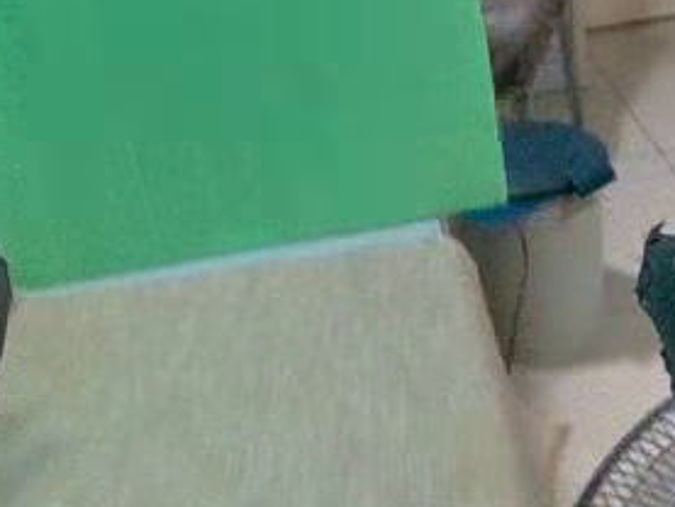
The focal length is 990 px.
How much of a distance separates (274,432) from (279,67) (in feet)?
0.563

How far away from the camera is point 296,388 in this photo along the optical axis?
0.380 metres

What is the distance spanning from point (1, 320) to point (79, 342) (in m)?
0.342

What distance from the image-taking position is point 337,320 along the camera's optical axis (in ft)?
1.374

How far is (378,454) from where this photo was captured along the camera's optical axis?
33.9cm

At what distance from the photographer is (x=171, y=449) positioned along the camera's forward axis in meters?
0.356

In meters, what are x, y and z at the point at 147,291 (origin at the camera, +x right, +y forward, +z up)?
(-0.089, 0.459, -0.017)

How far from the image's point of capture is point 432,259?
0.455 m

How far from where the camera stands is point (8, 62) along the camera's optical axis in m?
0.432

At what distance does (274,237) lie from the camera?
19.03 inches

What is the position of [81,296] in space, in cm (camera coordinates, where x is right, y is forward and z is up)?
(-12.2, 46.5, -2.0)

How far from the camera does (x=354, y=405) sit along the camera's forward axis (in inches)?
14.42

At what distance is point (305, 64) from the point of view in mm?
446

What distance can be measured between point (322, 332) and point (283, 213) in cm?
8.7

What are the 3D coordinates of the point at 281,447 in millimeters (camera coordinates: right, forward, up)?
(-20, 350, -67)

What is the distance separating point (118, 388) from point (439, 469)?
0.452 ft

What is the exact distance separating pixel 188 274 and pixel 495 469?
0.198m
